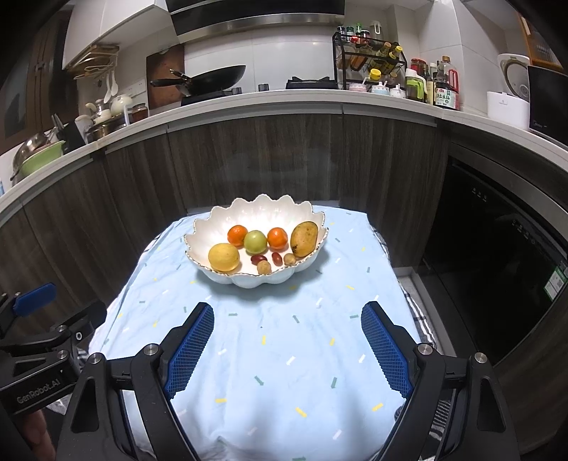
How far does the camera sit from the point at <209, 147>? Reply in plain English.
Roughly 0.642 meters.
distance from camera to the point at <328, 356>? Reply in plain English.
I'd estimate 0.260 meters.
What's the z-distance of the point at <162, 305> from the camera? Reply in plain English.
Estimated at 0.339 meters.
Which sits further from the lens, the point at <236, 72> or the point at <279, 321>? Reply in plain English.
I think the point at <236, 72>.
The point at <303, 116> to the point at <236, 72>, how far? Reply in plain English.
approx 0.435 meters
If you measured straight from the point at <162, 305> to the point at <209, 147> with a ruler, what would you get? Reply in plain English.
Around 0.527 meters, point to point.
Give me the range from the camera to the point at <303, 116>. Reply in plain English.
I'd estimate 0.584 meters.
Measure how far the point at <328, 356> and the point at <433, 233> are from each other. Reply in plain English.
~0.748 meters
